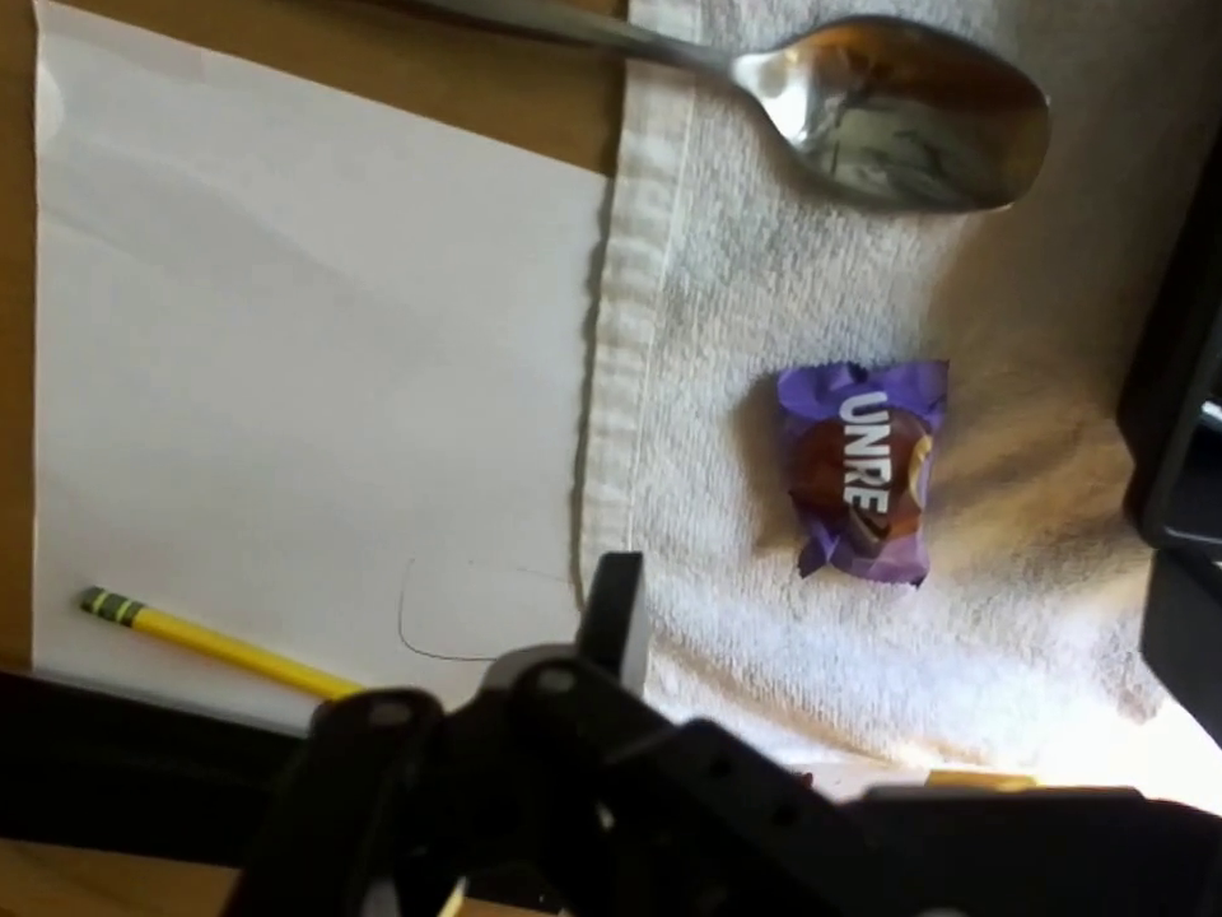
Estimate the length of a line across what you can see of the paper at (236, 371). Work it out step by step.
Actual size ≈ 14.3 cm
Edges: (36, 358), (582, 394)
Apparent size = √((582 - 36)² + (394 - 358)²) = 547 px
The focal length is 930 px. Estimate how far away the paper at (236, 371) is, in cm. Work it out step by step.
Depth = focal length · actual size / apparent size = 930 · 14.3 / 547 = 24.3 cm
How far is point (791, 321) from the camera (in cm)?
24.1
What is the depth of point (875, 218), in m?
0.23
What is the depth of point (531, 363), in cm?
24.6
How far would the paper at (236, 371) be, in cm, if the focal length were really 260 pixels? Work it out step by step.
Depth = focal length · actual size / apparent size = 260 · 14.3 / 547 = 6.8 cm
